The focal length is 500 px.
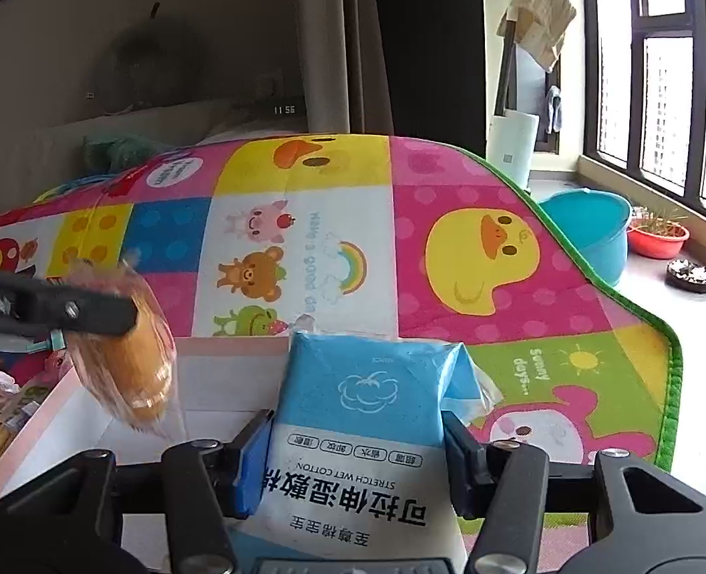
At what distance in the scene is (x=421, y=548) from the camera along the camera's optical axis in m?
0.102

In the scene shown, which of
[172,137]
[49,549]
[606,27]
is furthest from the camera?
[606,27]

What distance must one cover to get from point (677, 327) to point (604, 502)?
5.731 feet

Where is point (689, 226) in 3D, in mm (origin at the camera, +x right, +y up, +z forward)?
(1653, 310, 2035)

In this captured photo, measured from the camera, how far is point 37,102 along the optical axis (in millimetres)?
1250

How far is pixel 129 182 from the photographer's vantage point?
0.575m

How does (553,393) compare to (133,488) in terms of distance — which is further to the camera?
(553,393)

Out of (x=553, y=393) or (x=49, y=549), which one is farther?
(x=553, y=393)

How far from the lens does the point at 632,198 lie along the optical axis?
2.564 m

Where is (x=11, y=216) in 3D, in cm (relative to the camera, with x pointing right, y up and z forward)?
(-49.2, 10.5, 59.1)

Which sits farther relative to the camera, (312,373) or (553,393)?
(553,393)

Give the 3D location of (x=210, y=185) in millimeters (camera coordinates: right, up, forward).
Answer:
(-163, 117, 547)

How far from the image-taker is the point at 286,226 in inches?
19.90

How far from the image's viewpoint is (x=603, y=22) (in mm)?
2789

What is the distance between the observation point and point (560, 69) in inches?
125.89

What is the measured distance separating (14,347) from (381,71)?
0.776 m

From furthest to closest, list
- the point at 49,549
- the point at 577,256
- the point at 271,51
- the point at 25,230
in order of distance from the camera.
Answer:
the point at 271,51 > the point at 25,230 > the point at 577,256 > the point at 49,549

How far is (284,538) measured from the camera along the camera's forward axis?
10.6 cm

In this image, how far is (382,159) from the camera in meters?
0.556

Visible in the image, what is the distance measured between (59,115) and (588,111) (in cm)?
336.3

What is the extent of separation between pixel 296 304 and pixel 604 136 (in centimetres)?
340.0

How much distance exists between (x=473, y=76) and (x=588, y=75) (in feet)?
9.200

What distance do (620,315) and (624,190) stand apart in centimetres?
272.2
